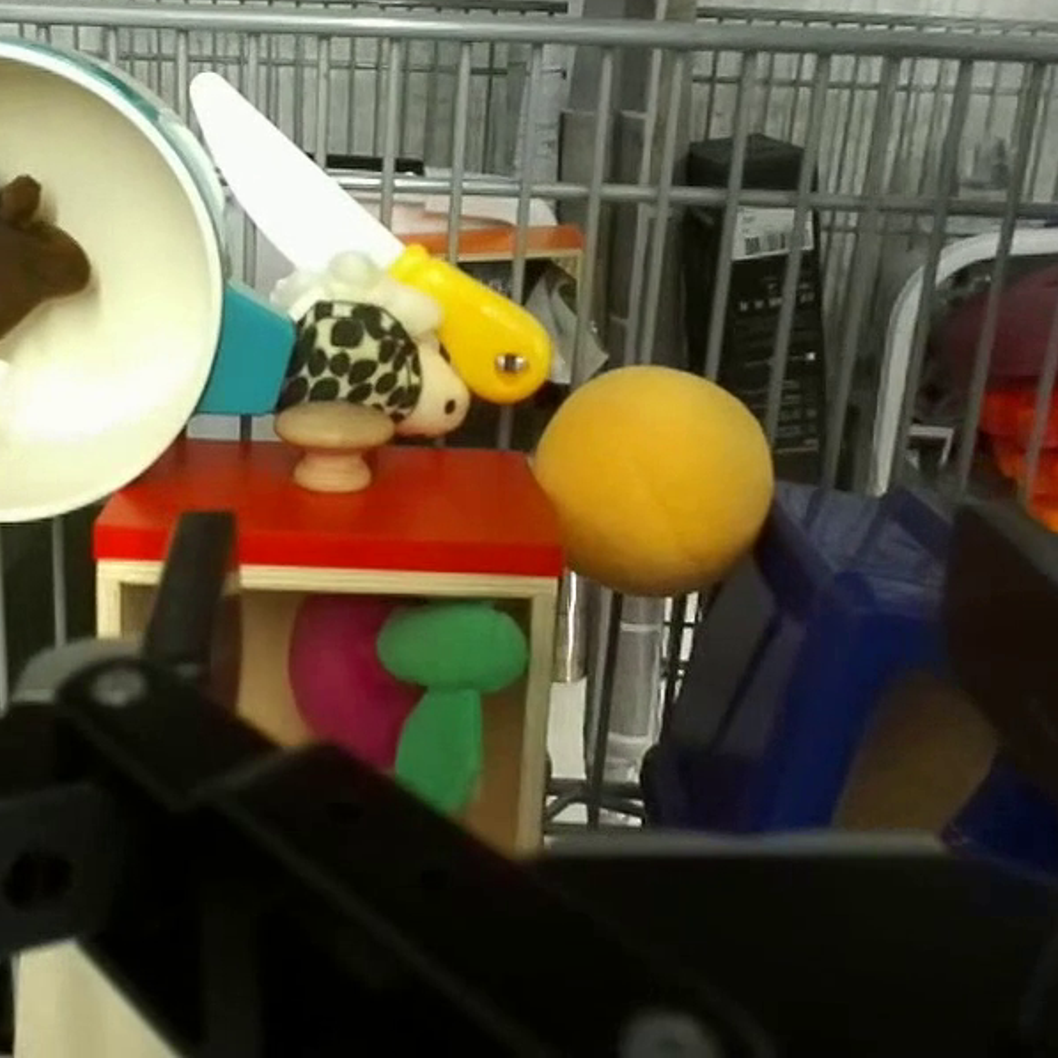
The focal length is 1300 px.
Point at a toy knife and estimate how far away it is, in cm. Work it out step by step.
Position in the image: (316, 222)
Opposite edges: (200, 127), (538, 386)
Span in the image = sqrt((538 - 200)^2 + (386 - 127)^2) = 426 px
Physical span: about 12.3 cm
Depth = focal length * physical span / span in the image = 1300 * 12.3 / 426 = 37.5 cm
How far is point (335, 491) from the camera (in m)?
0.353
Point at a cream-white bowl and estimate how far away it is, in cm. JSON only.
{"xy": [23, 440], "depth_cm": 37.2}
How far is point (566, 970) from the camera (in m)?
0.073
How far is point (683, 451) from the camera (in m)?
0.346
